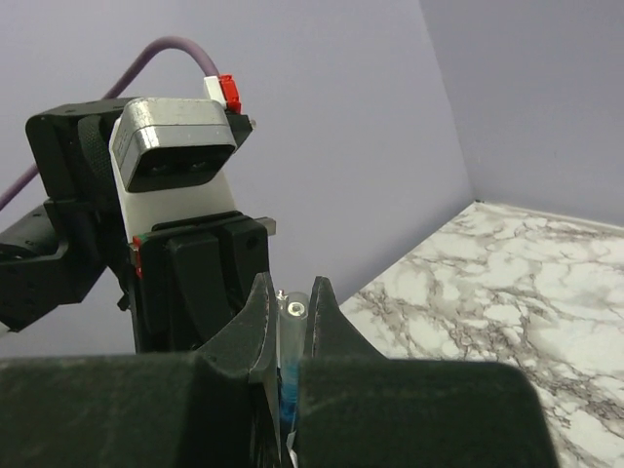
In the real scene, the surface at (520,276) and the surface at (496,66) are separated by 371 mm, point to point.
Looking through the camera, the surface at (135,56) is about 542 mm away.
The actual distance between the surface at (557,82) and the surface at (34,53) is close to 755 mm.
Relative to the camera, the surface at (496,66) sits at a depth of 673 mm.
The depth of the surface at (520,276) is 602 mm.
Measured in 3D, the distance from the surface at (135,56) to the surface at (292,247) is 412 mm.
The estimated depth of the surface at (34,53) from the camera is 486 mm.
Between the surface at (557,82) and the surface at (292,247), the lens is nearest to the surface at (557,82).
